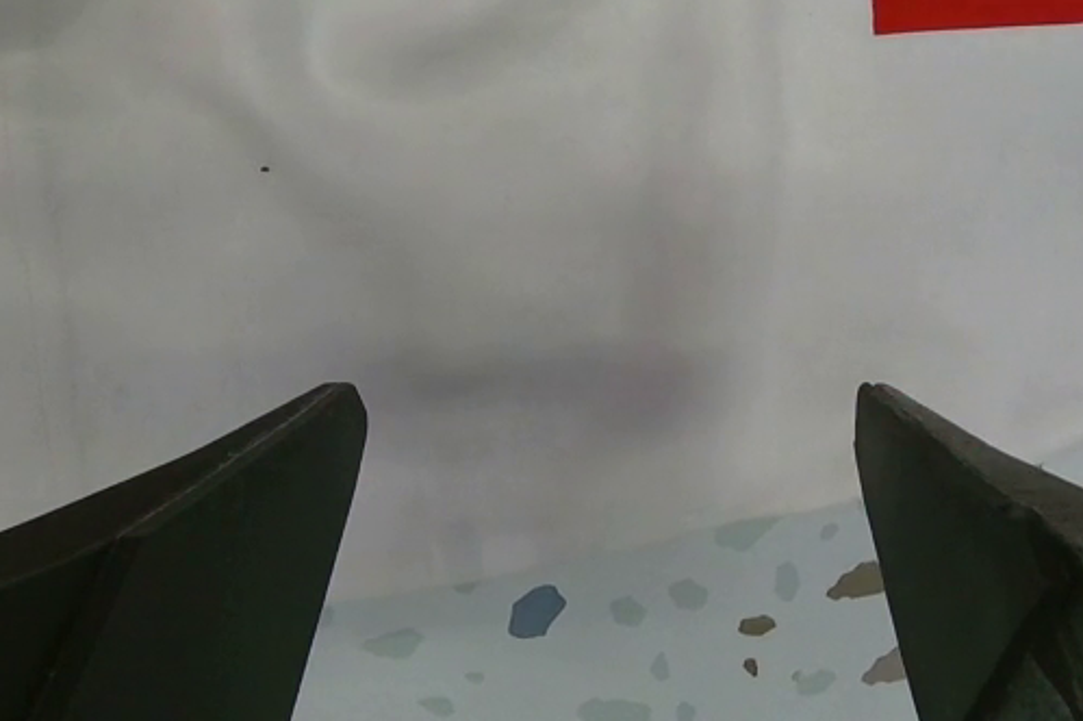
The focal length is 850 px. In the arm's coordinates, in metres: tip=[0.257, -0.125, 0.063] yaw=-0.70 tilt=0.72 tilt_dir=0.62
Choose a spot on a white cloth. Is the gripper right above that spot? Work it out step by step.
White cloth: pixel (606, 200)
Spot straight below the gripper: (565, 332)
Error right in the picture ≈ 0.010 m
Error up in the picture ≈ 0.030 m
Picture right, in the arm's axes = (cos(yaw), sin(yaw)) = (cos(-0.70), sin(-0.70)) = (0.765, -0.644)
Picture up, in the arm's axes = (-sin(yaw), cos(yaw)) = (0.644, 0.765)
Move = error right · picture right + error up · picture up = 0.010 · (0.765, -0.644) + 0.030 · (0.644, 0.765) = (0.027, 0.017) m
Target = tip + move = (0.257, -0.125) + (0.027, 0.017) = (0.284, -0.108) m
Distance to move = √(0.027² + 0.017²) = 0.032 m
Lined up (within 0.02 m)? 0.032 ≥ 0.02, so no
